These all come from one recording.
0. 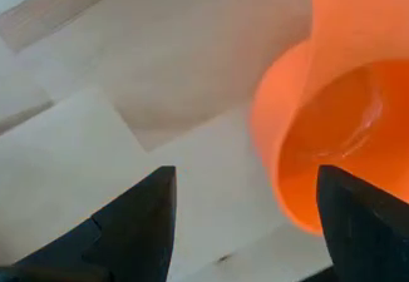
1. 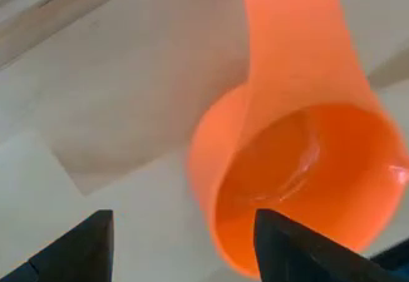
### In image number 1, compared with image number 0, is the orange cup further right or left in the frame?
left

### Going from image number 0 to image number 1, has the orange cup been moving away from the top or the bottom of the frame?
the top

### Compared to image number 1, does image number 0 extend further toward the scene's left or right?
left

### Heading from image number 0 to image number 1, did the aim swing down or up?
up

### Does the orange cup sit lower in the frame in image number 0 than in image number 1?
no

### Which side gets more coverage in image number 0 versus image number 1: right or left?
left

